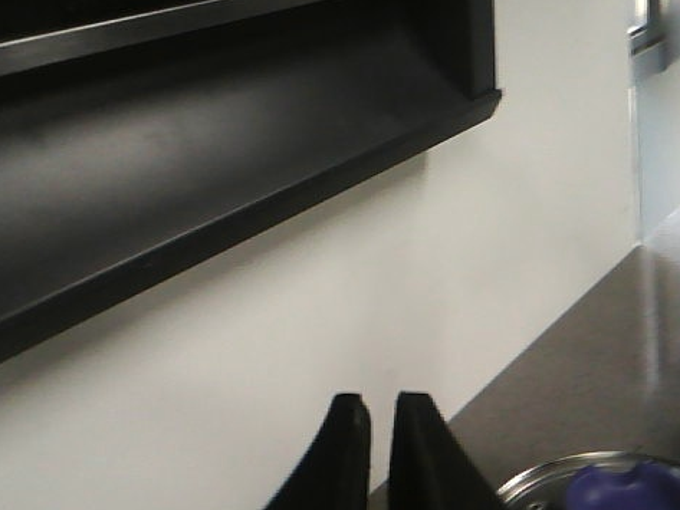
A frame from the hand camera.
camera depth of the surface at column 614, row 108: 816 millimeters
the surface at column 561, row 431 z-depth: 648 millimeters
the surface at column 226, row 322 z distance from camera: 485 millimeters
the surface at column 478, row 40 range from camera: 502 millimeters
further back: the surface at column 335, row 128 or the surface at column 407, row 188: The surface at column 407, row 188
